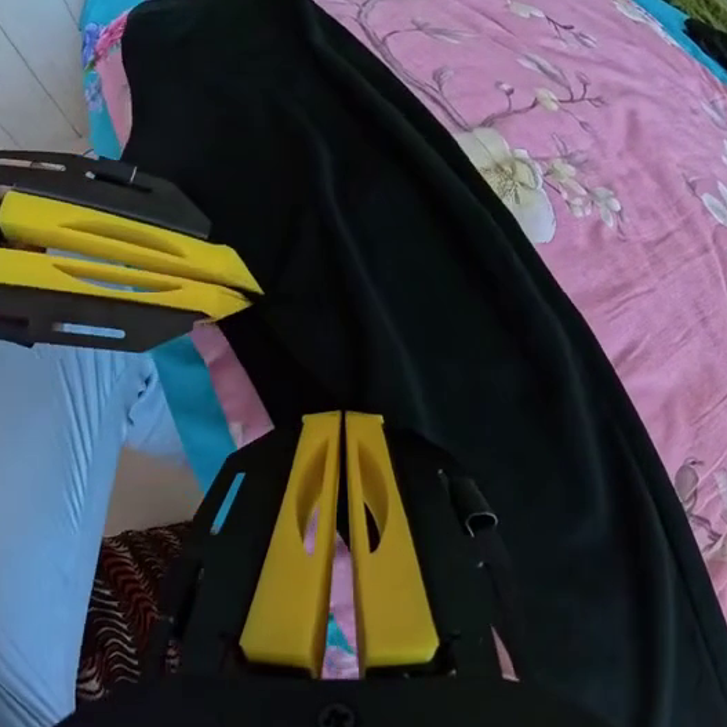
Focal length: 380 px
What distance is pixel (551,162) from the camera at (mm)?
278
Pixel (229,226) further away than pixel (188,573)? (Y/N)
Y
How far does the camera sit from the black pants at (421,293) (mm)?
238
